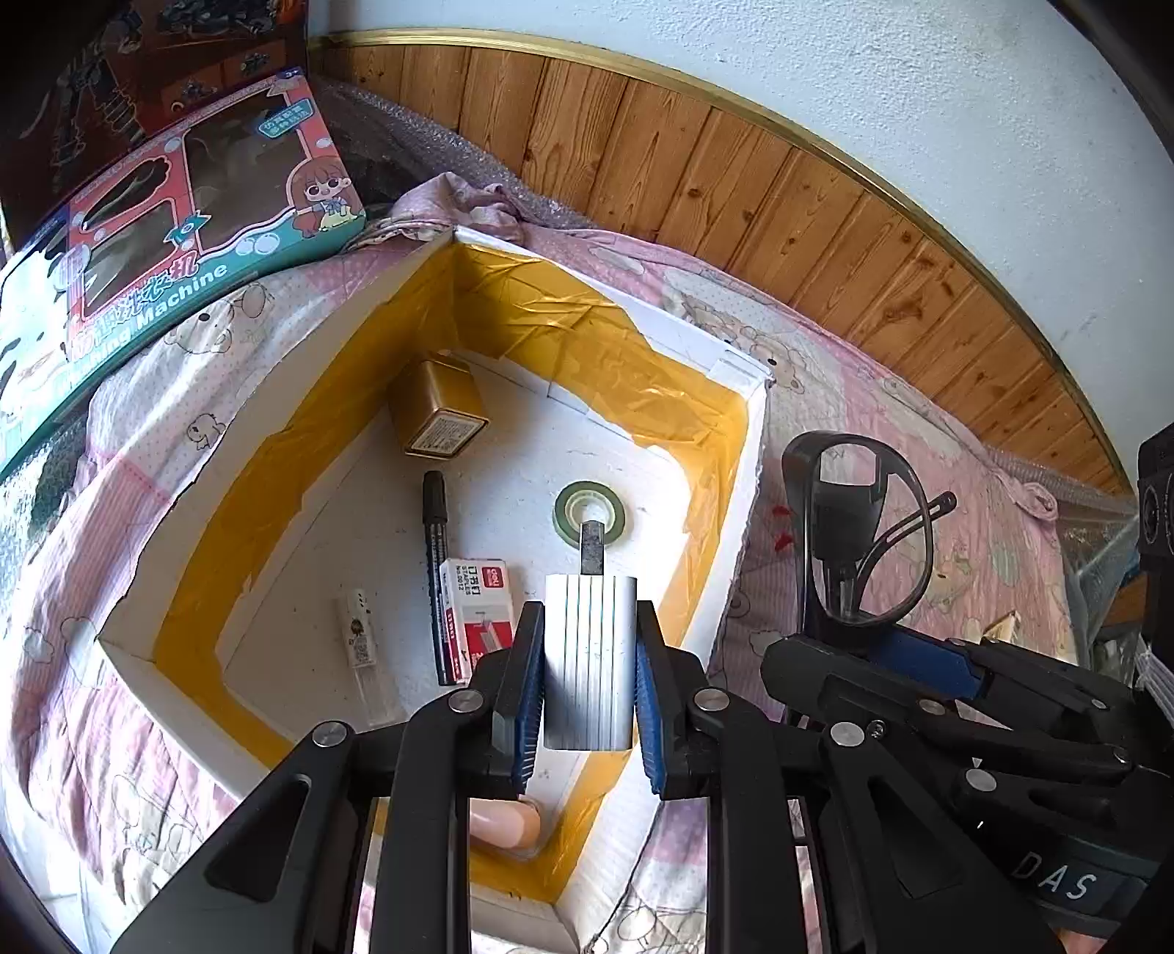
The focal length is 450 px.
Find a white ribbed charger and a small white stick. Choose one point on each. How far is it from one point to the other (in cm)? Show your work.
White ribbed charger: pixel (587, 660), depth ≈ 10.1 cm
Small white stick: pixel (360, 630), depth ≈ 22.9 cm
Gap in the image plane ≈ 13.7 cm
Depth gap = 22.9 − 10.1 = 12.8 cm
Distance = √(gap in the image plane² + depth gap²) = √(13.7² + 12.8²) = 18.7 cm
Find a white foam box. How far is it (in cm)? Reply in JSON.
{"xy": [748, 470], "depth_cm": 21.6}
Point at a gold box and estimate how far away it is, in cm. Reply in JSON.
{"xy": [436, 410], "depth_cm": 25.3}
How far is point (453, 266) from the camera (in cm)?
26.9
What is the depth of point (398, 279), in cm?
22.6
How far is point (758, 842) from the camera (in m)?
0.05
